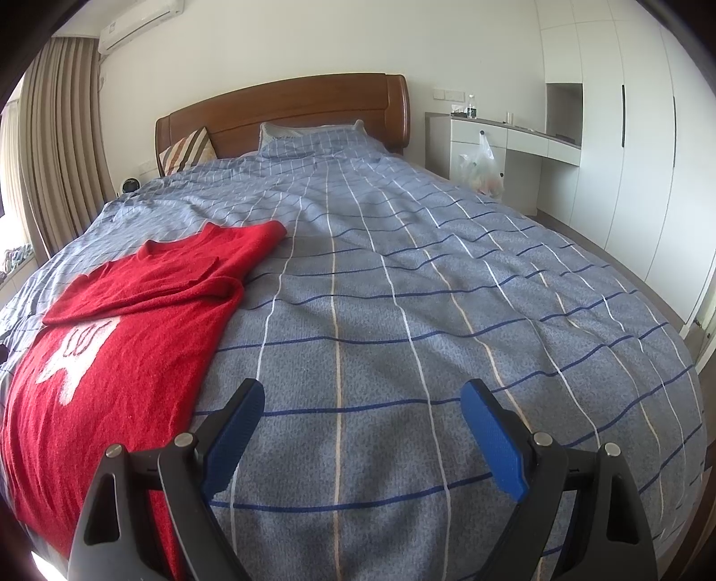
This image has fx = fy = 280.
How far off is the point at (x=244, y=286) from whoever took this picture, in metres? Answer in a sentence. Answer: From the lens, the point at (x=244, y=286) is about 0.241m away.
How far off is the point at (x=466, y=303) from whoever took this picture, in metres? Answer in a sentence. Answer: From the lens, the point at (x=466, y=303) is about 0.210m away.
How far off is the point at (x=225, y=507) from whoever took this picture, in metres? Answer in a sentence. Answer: From the lens, the point at (x=225, y=507) is about 0.092m away.
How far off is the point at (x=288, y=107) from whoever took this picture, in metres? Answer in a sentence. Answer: From the lens, the point at (x=288, y=107) is about 1.385m away.
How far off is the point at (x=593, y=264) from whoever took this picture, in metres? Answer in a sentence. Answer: From the lens, the point at (x=593, y=264) is about 0.218m away.
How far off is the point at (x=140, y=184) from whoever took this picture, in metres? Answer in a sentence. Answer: From the lens, the point at (x=140, y=184) is about 1.521m away.
